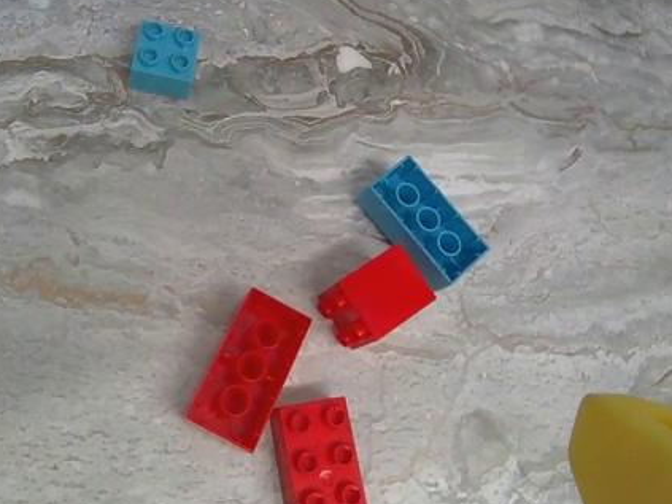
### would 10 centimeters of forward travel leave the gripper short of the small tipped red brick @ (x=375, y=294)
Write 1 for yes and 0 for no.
1

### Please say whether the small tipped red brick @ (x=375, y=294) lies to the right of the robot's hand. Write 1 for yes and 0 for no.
1

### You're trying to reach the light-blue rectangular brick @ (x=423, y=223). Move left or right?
Going by the photo, right.

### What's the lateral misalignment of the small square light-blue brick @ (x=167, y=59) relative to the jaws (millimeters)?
From here, 48 millimeters left.

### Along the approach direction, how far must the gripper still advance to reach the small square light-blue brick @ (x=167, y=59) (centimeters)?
Estimated 25.0 centimeters.

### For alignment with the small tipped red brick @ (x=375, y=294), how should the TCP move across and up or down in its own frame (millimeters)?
Move 53 millimeters right and 93 millimeters down.

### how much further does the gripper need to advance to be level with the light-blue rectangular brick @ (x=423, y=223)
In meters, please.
Approximately 0.219 meters.

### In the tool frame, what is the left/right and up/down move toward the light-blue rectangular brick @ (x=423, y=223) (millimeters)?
Move 85 millimeters right and 82 millimeters down.

